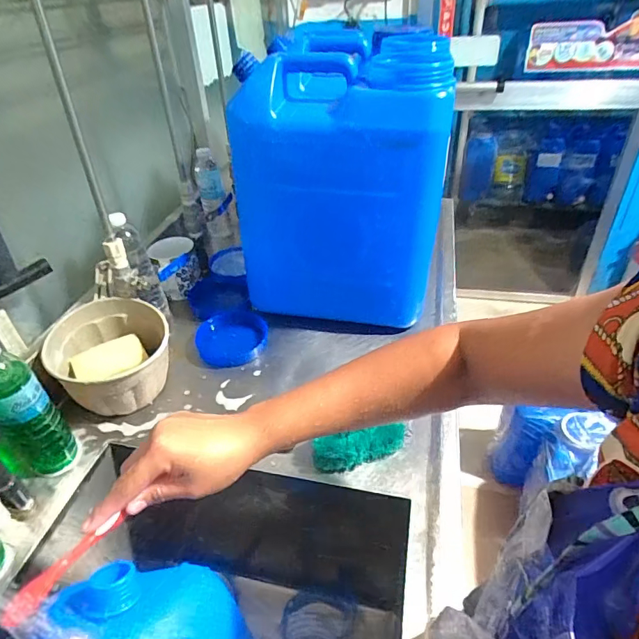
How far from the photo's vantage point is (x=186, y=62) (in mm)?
1094

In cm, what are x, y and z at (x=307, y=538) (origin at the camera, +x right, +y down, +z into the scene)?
(-2.1, 37.0, 76.5)

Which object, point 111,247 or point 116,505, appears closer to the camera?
point 116,505

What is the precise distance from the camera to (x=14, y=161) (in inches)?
39.63

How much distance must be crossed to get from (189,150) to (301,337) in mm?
664

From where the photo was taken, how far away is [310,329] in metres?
0.82

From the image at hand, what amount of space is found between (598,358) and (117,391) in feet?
1.86

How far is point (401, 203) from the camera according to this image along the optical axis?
2.222 ft

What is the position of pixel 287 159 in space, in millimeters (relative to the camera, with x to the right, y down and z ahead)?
(-46, -228, 645)

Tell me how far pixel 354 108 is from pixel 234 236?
606 mm

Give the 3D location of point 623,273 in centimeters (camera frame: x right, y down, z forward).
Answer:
(130.4, -19.6, 194.3)

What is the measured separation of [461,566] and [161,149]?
4.816 ft

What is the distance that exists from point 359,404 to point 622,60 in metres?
1.91

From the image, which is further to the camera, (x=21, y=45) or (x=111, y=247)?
(x=21, y=45)

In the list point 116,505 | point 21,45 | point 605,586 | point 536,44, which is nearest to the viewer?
point 605,586

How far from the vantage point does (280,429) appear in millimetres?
395

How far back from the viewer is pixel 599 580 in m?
0.21

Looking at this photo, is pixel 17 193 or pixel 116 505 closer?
pixel 116 505

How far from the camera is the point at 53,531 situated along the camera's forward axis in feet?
1.84

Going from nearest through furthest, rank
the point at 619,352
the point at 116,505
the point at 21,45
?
the point at 619,352 → the point at 116,505 → the point at 21,45

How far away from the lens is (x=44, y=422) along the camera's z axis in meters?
0.57

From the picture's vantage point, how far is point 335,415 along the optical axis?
40.5 centimetres

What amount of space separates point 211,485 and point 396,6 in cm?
174.0
